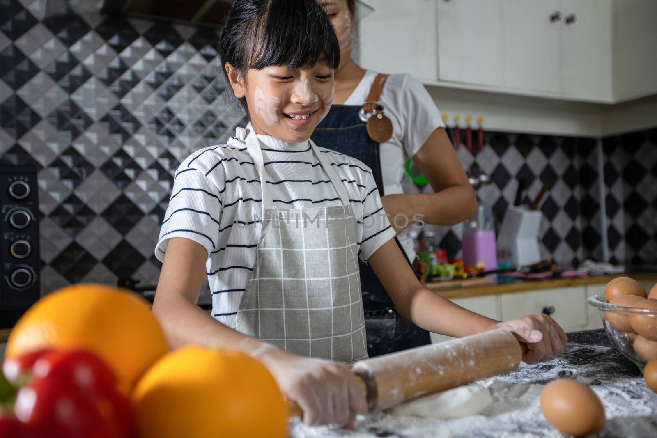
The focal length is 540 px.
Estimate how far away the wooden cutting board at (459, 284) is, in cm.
207.6
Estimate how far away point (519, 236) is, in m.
2.645
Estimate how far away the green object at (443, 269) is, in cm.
224.0
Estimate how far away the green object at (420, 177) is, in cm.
241.8
